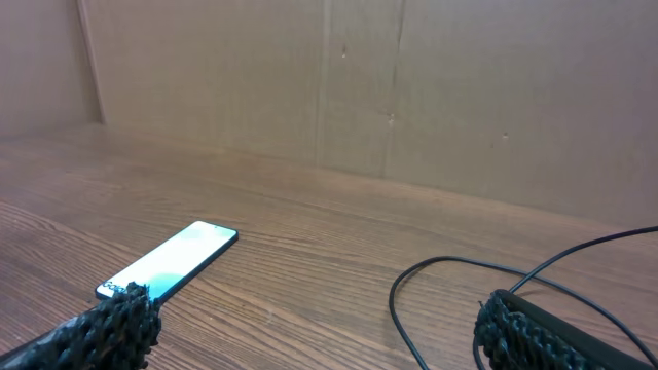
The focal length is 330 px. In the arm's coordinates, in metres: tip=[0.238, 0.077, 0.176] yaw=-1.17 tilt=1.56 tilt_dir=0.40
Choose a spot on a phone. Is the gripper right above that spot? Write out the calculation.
Phone: at (172, 263)
Where the gripper would land: below the image
Offset right in the image ≈ -0.175 m
Offset up in the image ≈ 0.237 m
Image right, in the arm's axes = (cos(yaw), sin(yaw)) = (cos(-1.17), sin(-1.17)) = (0.390, -0.921)
Image up, in the arm's axes = (-sin(yaw), cos(yaw)) = (0.921, 0.390)
Move = offset right × image right + offset up × image up = -0.175 × (0.390, -0.921) + 0.237 × (0.921, 0.390) = (0.150, 0.254) m
New position = tip + move = (0.238, 0.077) + (0.150, 0.254) = (0.388, 0.331) m
Length of the move = √(0.150² + 0.254²) = 0.295 m
Lined up (within 0.02 m)? 0.295 ≥ 0.02, so no
